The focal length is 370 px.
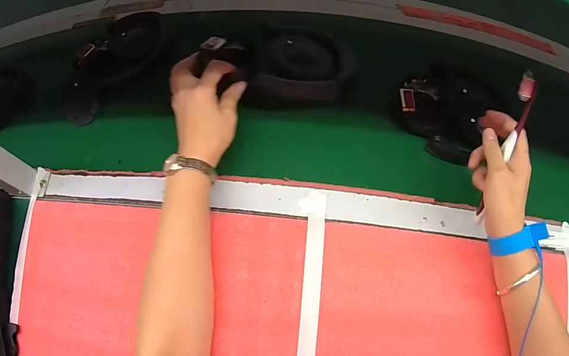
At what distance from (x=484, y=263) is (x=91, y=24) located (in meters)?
0.766

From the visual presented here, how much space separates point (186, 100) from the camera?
39.7 cm

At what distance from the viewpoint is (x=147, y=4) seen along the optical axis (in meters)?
0.607

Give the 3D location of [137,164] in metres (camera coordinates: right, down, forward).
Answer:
(-0.196, -0.025, 0.467)

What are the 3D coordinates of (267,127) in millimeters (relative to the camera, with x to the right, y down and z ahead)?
(-23, -66, 481)

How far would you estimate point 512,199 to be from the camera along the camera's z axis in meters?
0.317

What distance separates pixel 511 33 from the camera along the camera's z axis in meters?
0.535

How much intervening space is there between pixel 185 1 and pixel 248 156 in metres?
0.345

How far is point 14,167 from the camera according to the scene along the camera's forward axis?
46.4 centimetres

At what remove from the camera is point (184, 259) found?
344 millimetres

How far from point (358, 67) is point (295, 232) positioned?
23.8 centimetres

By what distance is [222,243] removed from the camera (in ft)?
1.328

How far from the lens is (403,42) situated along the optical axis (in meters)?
0.497

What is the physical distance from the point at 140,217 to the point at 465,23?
59.2cm

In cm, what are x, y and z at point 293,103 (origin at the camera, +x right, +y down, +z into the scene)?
(1.0, -9.9, 47.9)

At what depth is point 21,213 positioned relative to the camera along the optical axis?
0.451 meters

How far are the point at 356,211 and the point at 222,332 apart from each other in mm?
204
